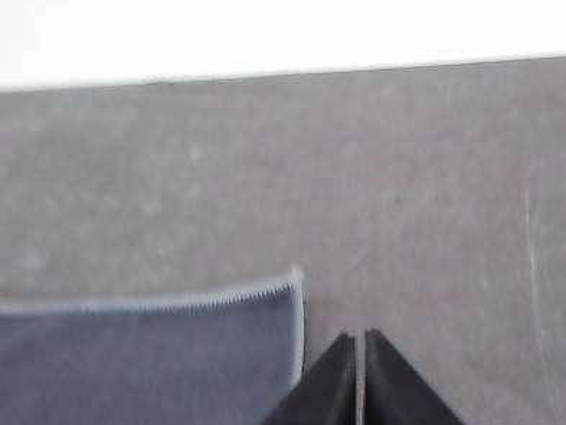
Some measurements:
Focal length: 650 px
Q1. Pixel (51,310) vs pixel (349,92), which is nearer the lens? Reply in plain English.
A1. pixel (51,310)

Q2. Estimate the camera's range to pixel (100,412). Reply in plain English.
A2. 33.4 centimetres or so.

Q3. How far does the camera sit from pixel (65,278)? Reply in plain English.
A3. The depth is 43.7 centimetres.

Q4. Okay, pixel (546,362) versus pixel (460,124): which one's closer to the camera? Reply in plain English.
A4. Pixel (546,362) is closer to the camera.

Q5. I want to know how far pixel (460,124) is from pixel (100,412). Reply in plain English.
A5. They're about 38.3 centimetres apart.

